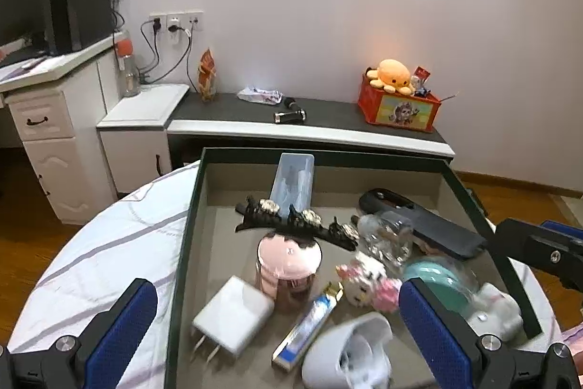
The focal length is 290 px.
Input: Would the pink round compact be too wide for fingers opened to 8 centimetres?
Output: No
Input: Going from the long black hair clip at (259,214) to the pink round compact at (288,264), what are the camera-frame left/right, up/down and forward/back distances? A rough figure will do.
Output: Right by 2 centimetres / down by 3 centimetres / back by 2 centimetres
